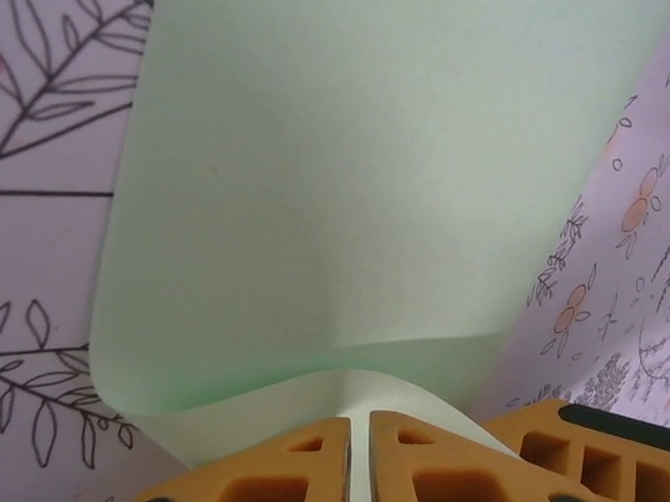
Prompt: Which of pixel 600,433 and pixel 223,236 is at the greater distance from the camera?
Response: It would be pixel 600,433.

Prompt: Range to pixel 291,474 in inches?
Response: 2.8 inches.

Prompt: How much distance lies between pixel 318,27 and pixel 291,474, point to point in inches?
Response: Straight line: 2.3 inches.

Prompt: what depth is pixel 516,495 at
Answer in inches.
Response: About 2.5 inches from the camera.

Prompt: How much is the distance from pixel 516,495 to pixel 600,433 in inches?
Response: I get 2.8 inches.

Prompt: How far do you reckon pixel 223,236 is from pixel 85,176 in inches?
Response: It comes to 0.8 inches.

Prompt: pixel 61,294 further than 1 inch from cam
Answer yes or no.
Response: Yes.

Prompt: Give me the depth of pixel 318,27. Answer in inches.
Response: I'd say 2.6 inches.

